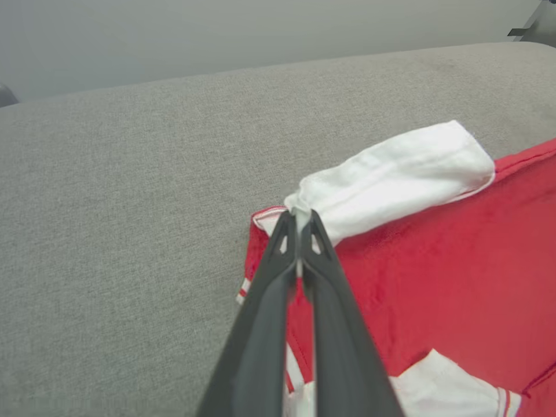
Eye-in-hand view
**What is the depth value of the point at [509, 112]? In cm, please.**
Close to 31.6 centimetres.

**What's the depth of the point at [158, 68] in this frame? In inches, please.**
Roughly 18.3 inches from the viewpoint.

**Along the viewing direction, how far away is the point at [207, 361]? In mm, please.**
Approximately 176 millimetres.

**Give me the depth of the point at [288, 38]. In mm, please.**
I'd estimate 479 millimetres.

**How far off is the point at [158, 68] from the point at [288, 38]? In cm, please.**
22.5 centimetres

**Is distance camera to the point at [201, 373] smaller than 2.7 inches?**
no

